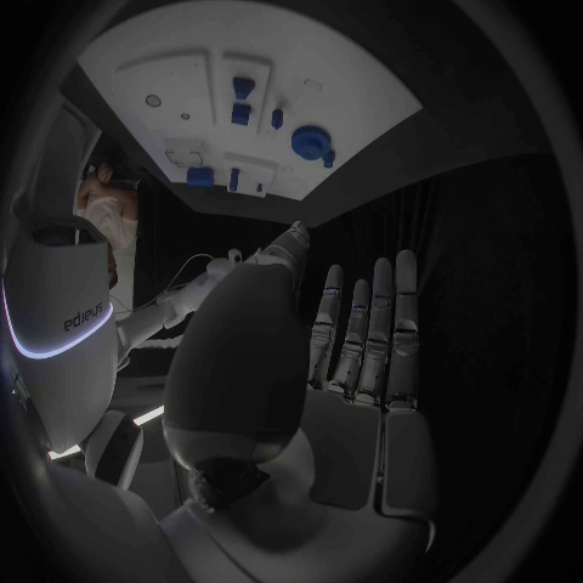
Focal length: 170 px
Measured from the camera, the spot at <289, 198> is 439 mm away.
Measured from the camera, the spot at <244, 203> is 506 mm away.
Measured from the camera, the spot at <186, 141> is 191 mm away.
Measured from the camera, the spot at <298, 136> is 185 mm away.
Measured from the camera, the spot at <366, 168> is 251 mm away.
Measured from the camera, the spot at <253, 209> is 560 mm away.
